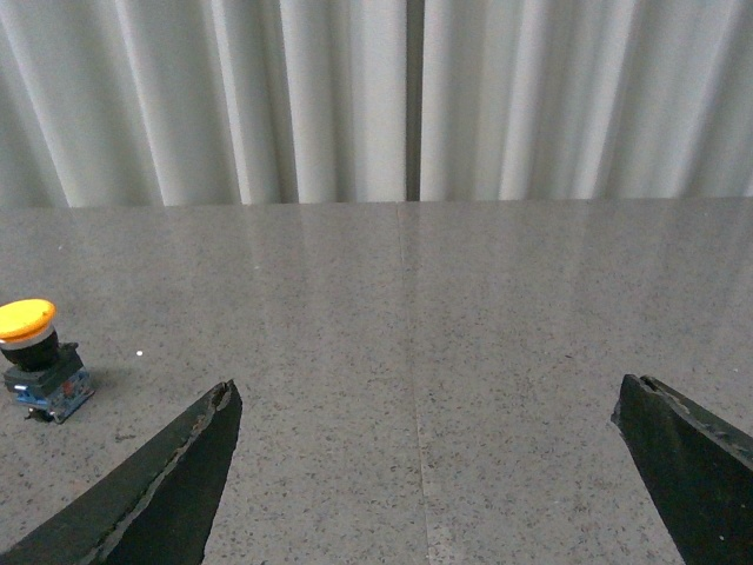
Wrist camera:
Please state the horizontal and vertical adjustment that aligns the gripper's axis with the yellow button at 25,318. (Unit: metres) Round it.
Go 0.23m left and 0.09m down.

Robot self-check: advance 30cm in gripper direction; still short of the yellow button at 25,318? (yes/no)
No

